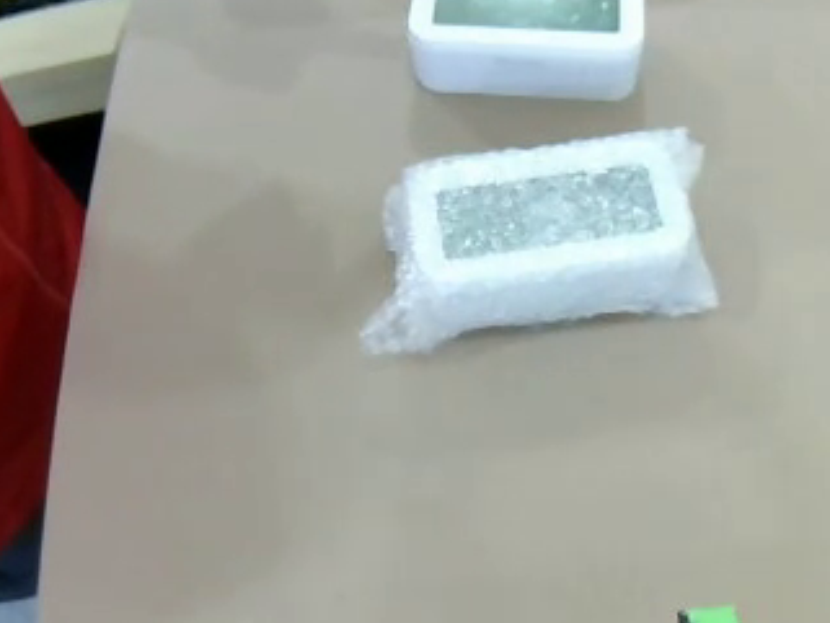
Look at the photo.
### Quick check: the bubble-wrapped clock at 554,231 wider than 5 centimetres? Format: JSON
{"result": true}

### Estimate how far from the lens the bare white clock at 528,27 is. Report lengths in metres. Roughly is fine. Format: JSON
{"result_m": 0.51}

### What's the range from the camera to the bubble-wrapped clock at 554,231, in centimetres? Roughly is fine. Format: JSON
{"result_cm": 45}

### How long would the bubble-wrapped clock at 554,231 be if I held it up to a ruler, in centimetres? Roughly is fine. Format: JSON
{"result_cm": 15}

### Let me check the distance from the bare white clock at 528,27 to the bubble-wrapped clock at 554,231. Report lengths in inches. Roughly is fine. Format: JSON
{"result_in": 6}

